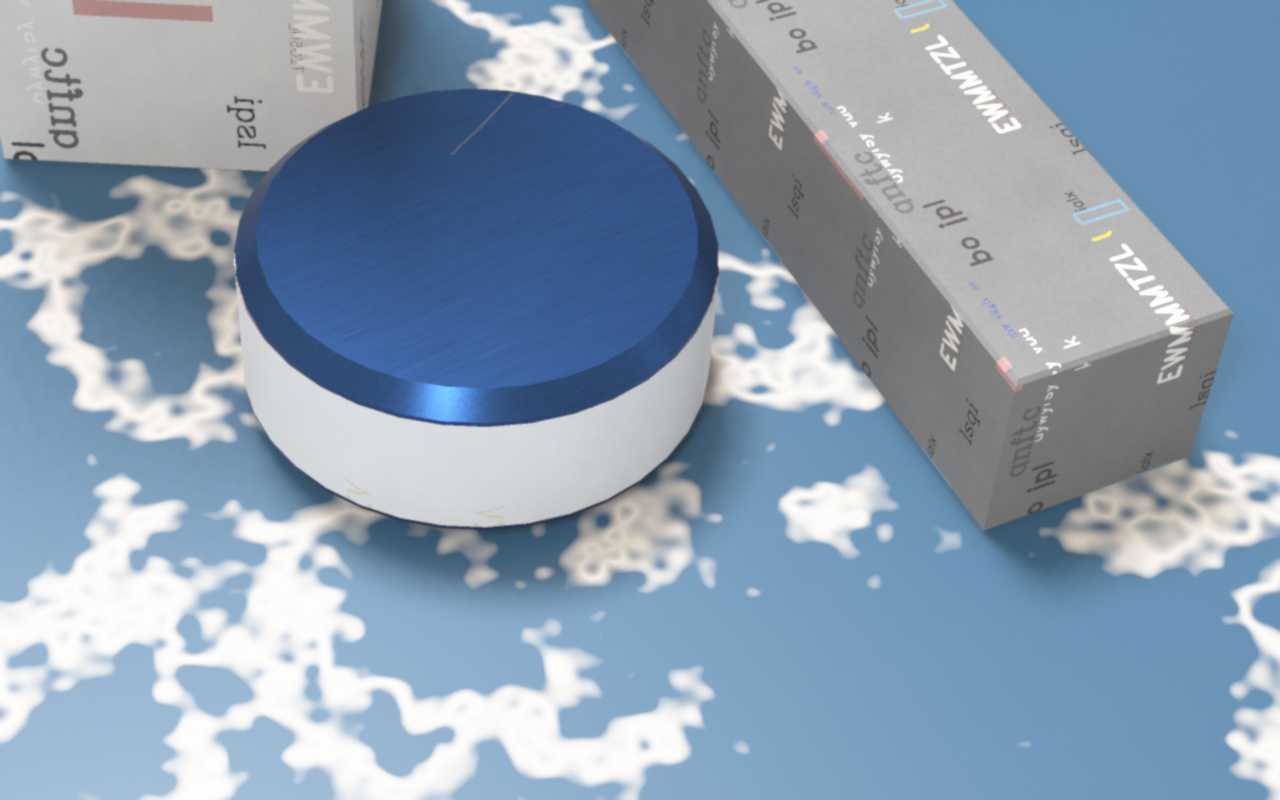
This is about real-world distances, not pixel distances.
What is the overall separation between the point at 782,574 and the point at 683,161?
0.108m

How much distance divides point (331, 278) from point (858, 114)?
0.103 meters

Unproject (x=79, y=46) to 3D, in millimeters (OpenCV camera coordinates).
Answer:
(-106, -67, 487)

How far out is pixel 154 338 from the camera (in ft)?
1.563

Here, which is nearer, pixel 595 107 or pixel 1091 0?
pixel 595 107

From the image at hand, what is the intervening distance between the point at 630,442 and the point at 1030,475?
70mm

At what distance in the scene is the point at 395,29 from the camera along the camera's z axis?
1.781ft

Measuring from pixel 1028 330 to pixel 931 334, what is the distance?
2.1 centimetres

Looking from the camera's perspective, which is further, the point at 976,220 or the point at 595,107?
the point at 595,107

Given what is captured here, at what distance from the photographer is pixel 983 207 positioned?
456 mm

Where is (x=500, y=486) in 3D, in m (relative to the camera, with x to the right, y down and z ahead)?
(-0.024, 0.015, 0.435)

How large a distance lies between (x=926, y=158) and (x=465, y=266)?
0.285 ft

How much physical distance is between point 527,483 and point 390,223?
0.174 feet

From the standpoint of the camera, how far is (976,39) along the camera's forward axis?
1.606 feet

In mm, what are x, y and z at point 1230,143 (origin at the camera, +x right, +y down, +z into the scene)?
(122, -53, 532)

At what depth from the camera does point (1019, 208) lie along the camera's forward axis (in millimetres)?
457

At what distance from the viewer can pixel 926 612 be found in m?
0.441

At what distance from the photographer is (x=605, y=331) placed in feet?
1.425

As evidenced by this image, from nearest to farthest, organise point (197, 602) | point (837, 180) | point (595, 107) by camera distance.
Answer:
point (197, 602) < point (837, 180) < point (595, 107)

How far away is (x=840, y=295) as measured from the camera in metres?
0.479

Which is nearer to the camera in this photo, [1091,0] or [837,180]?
[837,180]

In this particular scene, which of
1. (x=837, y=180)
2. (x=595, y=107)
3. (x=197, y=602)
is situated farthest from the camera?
(x=595, y=107)

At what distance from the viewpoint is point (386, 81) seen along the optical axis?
0.531 metres
